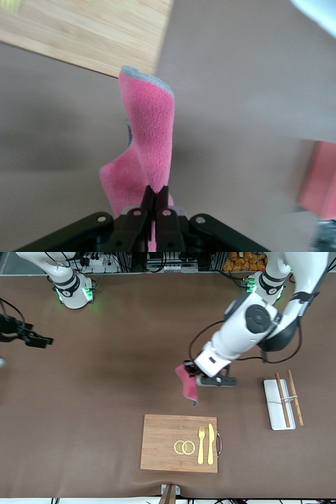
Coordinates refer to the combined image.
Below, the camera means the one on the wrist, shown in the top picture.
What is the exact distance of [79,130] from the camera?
1.335 ft

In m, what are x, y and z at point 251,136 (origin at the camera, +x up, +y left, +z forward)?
(-0.026, -0.260, 0.649)

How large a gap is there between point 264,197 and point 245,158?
0.218 m

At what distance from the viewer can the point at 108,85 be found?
1.363ft

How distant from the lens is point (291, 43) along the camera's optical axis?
2.123 feet

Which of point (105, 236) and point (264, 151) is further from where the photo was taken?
point (264, 151)

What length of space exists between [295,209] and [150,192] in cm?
98.6

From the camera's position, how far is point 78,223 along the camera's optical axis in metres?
0.106

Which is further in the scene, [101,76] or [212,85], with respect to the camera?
[212,85]

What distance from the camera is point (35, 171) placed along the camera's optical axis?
1.263 ft

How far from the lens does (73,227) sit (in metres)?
0.102

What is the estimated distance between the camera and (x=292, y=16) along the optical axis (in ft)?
2.052

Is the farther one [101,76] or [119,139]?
[119,139]

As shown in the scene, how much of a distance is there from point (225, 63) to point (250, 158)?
32.4 centimetres

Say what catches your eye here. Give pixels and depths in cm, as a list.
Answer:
- board [78, 31]: 36.3 cm
- cloth [149, 147]: 14.7 cm

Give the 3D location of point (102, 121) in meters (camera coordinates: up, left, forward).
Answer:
(0.015, 0.141, 0.424)

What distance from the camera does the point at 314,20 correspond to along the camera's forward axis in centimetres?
67.8

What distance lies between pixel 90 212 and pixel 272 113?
2.009 ft
